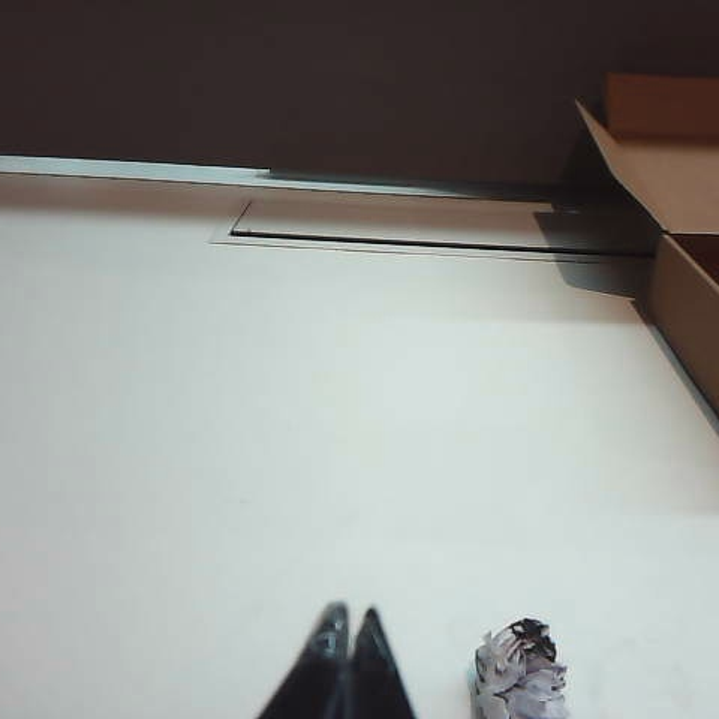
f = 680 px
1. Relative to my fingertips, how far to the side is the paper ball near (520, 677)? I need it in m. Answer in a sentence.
To be in line with the paper ball near (520, 677), the fingertips should slide 0.042 m to the right.
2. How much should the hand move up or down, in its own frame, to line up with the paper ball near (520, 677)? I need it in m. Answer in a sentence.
From the hand camera's perspective, the paper ball near (520, 677) is offset from the gripper centerline by 0.127 m down.
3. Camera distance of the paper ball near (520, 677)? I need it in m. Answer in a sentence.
In this image, the depth of the paper ball near (520, 677) is roughly 0.232 m.
